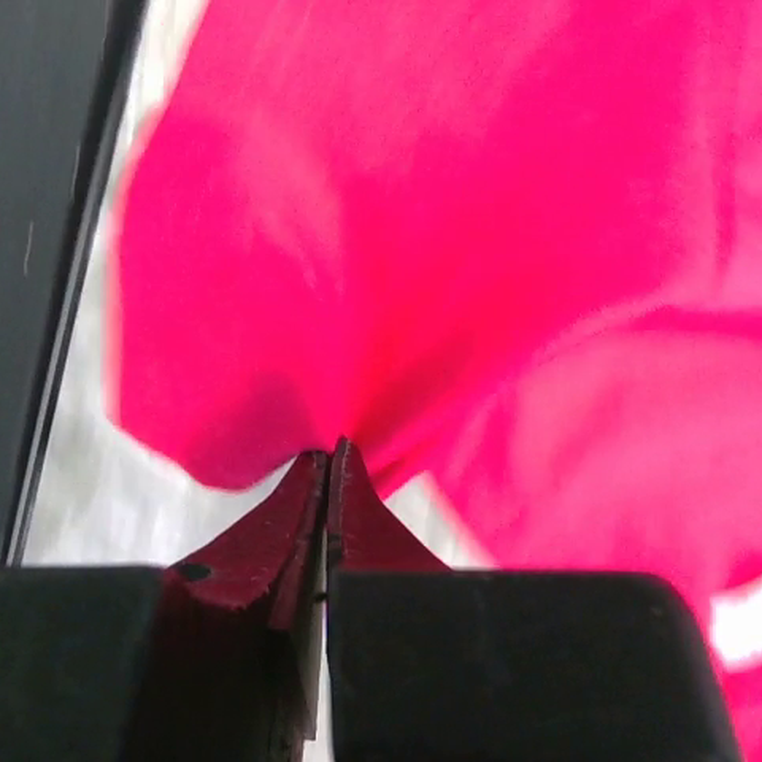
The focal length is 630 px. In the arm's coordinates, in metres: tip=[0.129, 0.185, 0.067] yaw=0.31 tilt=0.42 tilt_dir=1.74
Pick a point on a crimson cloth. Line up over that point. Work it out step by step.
Crimson cloth: at (523, 246)
Going straight down, the gripper lands at: (328, 370)
Error right in the picture ~ 0.059 m
Error up in the picture ~ 0.036 m
Picture right, in the arm's axes = (cos(yaw), sin(yaw)) = (cos(0.31), sin(0.31)) = (0.952, 0.305)
Picture up, in the arm's axes = (-sin(yaw), cos(yaw)) = (-0.305, 0.952)
Move = error right * picture right + error up * picture up = 0.059 * (0.952, 0.305) + 0.036 * (-0.305, 0.952) = (0.045, 0.052) m
Target = tip + move = (0.129, 0.185) + (0.045, 0.052) = (0.174, 0.237) m
Length of the move = sqrt(0.045**2 + 0.052**2) = 0.069 m
Lined up before moving (within 0.02 m)? 0.069 >= 0.02, so no
